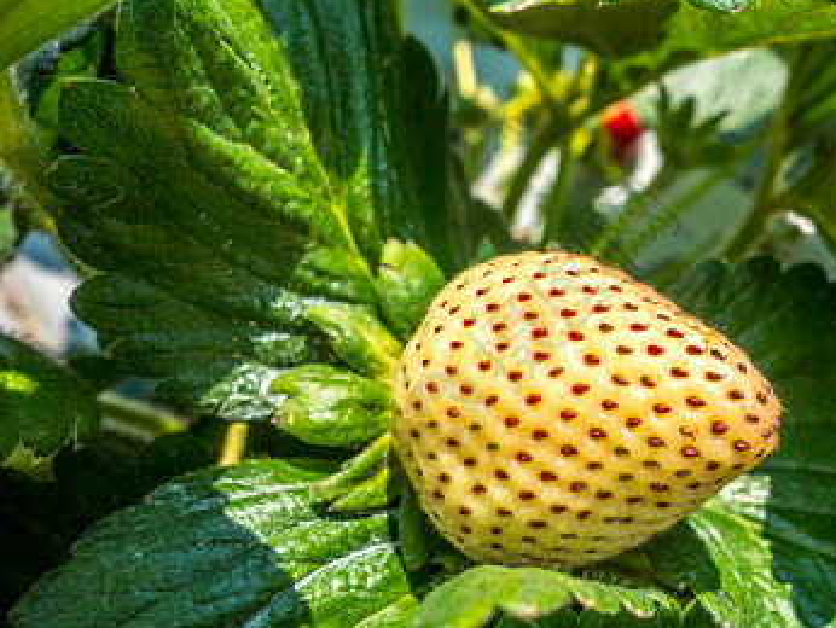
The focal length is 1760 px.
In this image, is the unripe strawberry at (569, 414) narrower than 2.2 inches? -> yes
